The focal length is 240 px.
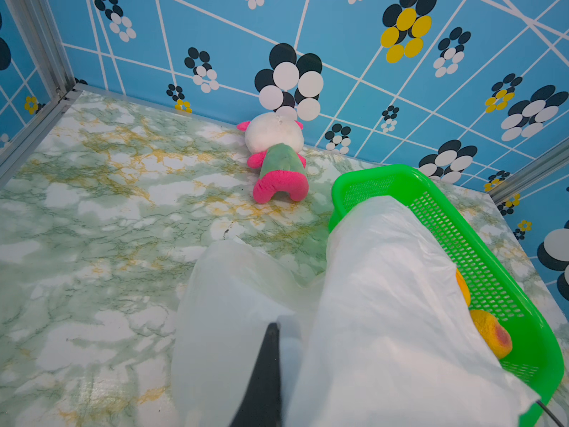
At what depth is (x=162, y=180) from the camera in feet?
1.36

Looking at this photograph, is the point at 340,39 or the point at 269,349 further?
the point at 340,39

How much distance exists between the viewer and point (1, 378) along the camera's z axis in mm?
245

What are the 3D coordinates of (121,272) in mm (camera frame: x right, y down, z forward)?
(-223, 74, 324)

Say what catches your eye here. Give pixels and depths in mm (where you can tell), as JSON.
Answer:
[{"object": "green mesh basket", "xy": [383, 172]}, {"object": "plush doll", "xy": [277, 155], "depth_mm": 434}]

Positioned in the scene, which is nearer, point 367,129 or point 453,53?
point 453,53

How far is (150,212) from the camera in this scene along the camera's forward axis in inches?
14.88

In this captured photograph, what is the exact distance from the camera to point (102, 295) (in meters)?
0.30

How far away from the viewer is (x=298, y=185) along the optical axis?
17.08 inches

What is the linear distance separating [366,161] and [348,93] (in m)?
0.20

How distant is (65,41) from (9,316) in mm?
454

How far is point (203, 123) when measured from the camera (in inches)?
20.32

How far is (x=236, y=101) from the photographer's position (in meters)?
0.53

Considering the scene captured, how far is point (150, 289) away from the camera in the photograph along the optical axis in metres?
0.33

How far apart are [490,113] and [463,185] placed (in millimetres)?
248

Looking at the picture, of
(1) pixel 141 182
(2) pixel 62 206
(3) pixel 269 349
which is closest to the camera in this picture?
(3) pixel 269 349

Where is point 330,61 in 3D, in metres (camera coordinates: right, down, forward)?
(0.092, -0.288, 0.469)

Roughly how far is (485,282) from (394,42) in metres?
0.45
